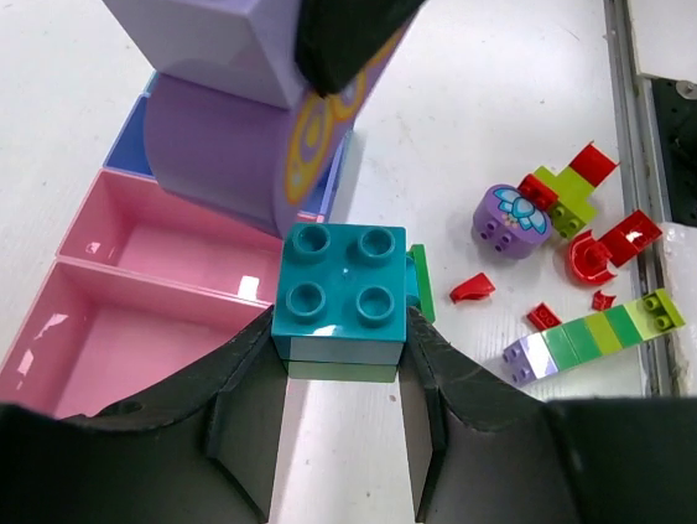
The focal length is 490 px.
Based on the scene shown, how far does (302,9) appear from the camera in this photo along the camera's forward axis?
7.3 cm

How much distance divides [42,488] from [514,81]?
0.580m

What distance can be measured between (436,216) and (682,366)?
0.813ft

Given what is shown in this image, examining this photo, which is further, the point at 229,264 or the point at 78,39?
the point at 78,39

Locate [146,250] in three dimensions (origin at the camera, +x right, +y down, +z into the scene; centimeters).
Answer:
(-16.6, -0.9, 40.3)

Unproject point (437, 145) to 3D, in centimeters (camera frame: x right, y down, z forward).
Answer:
(9.0, -11.7, 48.4)

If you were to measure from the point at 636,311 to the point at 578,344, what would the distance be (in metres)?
0.061

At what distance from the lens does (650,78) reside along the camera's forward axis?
550mm

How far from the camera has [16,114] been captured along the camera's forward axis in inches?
17.83

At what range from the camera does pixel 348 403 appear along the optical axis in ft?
1.211

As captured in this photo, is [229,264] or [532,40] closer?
[229,264]

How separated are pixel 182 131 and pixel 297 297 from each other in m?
0.049

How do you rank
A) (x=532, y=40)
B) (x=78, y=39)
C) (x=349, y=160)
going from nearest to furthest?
(x=349, y=160) < (x=78, y=39) < (x=532, y=40)

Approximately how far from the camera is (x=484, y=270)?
428mm

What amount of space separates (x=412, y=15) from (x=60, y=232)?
1.338 ft

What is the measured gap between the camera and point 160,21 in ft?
0.244

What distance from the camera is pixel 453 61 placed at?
539 millimetres

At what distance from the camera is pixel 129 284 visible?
1.086 ft

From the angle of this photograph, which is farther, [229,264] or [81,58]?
[81,58]

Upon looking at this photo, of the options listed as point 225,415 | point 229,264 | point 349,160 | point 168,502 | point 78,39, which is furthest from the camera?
point 78,39

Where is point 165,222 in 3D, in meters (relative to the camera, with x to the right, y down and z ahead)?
(-0.151, -0.033, 0.404)

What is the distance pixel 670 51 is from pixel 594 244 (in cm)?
32.5

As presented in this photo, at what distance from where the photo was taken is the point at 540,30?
0.577 metres
